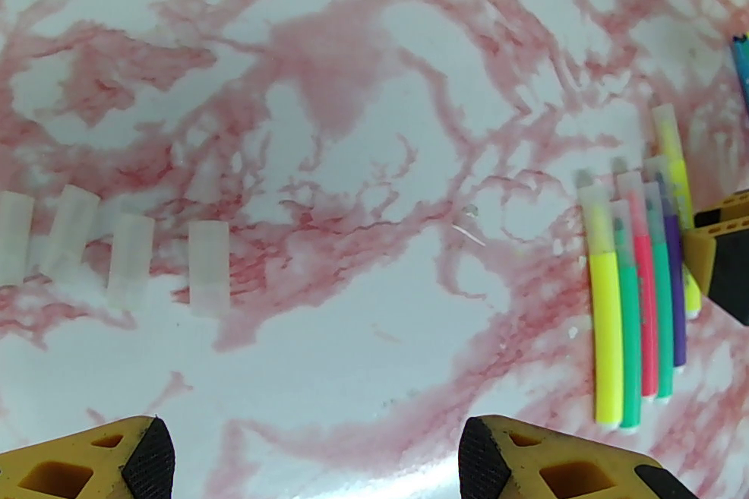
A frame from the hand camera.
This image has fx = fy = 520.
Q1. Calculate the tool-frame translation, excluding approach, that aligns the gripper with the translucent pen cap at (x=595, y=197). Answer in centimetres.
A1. right 15.7 centimetres and down 2.9 centimetres

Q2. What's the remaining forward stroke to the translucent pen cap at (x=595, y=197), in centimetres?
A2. ~14.2 centimetres

